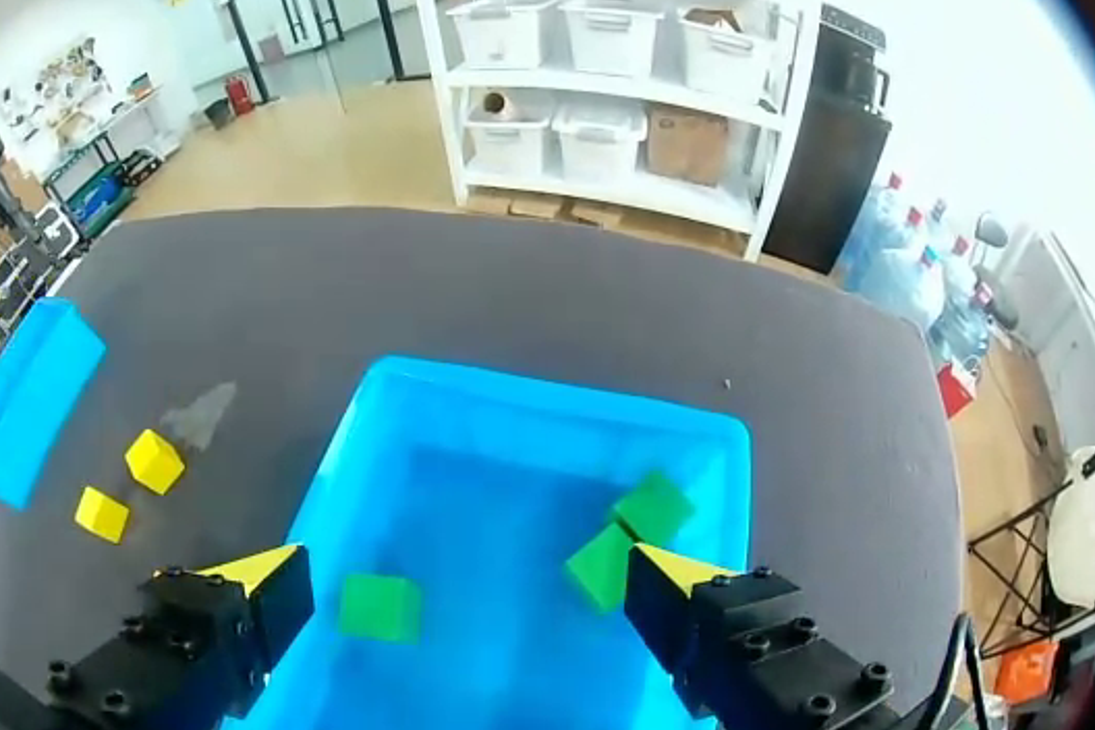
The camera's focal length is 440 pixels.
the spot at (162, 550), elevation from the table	0.000 m.
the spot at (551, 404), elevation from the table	0.069 m.
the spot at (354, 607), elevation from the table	0.036 m.
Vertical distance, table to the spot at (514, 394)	0.071 m.
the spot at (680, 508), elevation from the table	0.039 m.
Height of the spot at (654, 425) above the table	0.069 m.
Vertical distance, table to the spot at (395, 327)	0.000 m.
